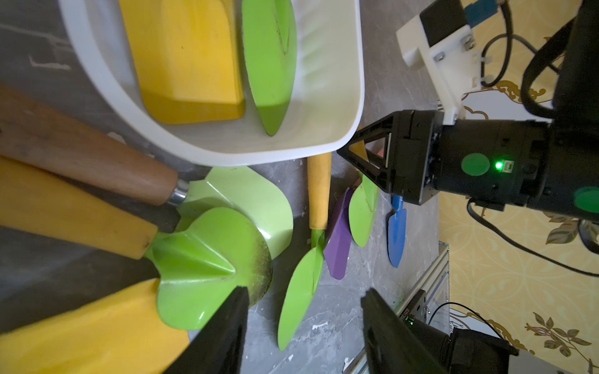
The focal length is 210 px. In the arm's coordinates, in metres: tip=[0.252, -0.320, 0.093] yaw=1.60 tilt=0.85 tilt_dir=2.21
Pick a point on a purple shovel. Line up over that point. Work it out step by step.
Purple shovel: at (338, 239)
Spot straight below the gripper: (237, 259)
Error right in the image ≈ 0.122 m
Error up in the image ≈ -0.013 m (as if seen from straight overhead; perspective puts the point's pixel above the landing spot)
Image right, in the arm's axes = (cos(yaw), sin(yaw)) = (cos(1.60), sin(1.60)) = (-0.029, 1.000)
Image up, in the arm's axes = (-sin(yaw), cos(yaw)) = (-1.000, -0.029)
Move = error right · image right + error up · image up = 0.122 · (-0.029, 1.000) + (-0.013) · (-1.000, -0.029) = (0.009, 0.122) m
Target = tip + move = (0.252, -0.320) + (0.009, 0.122) = (0.261, -0.198) m
Distance to move = √(0.009² + 0.122²) = 0.122 m
Already lined up (within 0.02 m)? 0.122 ≥ 0.02, so no
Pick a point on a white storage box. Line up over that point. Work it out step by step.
White storage box: at (319, 126)
Spot straight below the gripper: (237, 259)
Error right in the image ≈ 0.069 m
Error up in the image ≈ 0.092 m
Image right, in the arm's axes = (cos(yaw), sin(yaw)) = (cos(1.60), sin(1.60)) = (-0.029, 1.000)
Image up, in the arm's axes = (-sin(yaw), cos(yaw)) = (-1.000, -0.029)
Move = error right · image right + error up · image up = 0.069 · (-0.029, 1.000) + 0.092 · (-1.000, -0.029) = (-0.094, 0.066) m
Target = tip + move = (0.252, -0.320) + (-0.094, 0.066) = (0.158, -0.254) m
Distance to move = √((-0.094)² + 0.066²) = 0.115 m
Already lined up (within 0.02 m)? 0.115 ≥ 0.02, so no
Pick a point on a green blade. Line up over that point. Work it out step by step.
Green blade: at (304, 281)
Spot straight below the gripper: (237, 259)
Error right in the image ≈ 0.061 m
Error up in the image ≈ -0.033 m
Image right, in the arm's axes = (cos(yaw), sin(yaw)) = (cos(1.60), sin(1.60)) = (-0.029, 1.000)
Image up, in the arm's axes = (-sin(yaw), cos(yaw)) = (-1.000, -0.029)
Move = error right · image right + error up · image up = 0.061 · (-0.029, 1.000) + (-0.033) · (-1.000, -0.029) = (0.031, 0.062) m
Target = tip + move = (0.252, -0.320) + (0.031, 0.062) = (0.283, -0.258) m
Distance to move = √(0.031² + 0.062²) = 0.069 m
Already lined up (within 0.02 m)? 0.069 ≥ 0.02, so no
